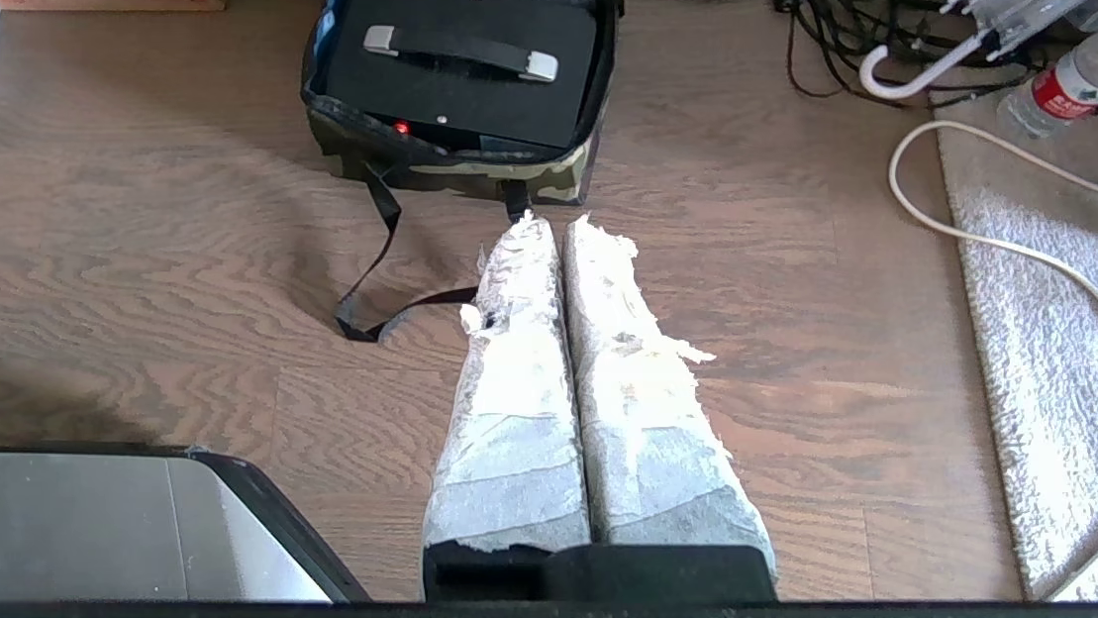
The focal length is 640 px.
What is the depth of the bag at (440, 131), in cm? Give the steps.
Real span ≈ 28.6 cm
Endpoints: (312, 131), (599, 131)
Span in pixels = 599 − 312 = 287 px
Distance from the camera = focal length × real span / span in pixels = 640 × 28.6 / 287 = 63.8 cm
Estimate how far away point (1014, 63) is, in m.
0.774
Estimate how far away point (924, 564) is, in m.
0.638
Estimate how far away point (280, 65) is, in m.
0.810
